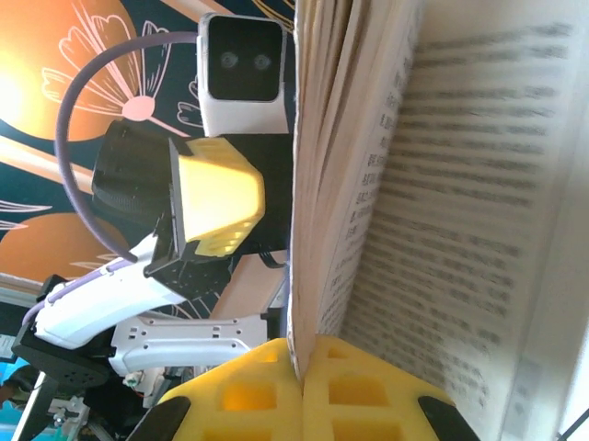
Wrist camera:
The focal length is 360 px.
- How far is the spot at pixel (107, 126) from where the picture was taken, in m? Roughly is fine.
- 0.61m.
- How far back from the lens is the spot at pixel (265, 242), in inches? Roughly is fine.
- 8in.
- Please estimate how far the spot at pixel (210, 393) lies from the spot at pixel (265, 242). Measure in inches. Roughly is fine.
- 6in.
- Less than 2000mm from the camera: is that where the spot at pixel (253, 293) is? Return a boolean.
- True
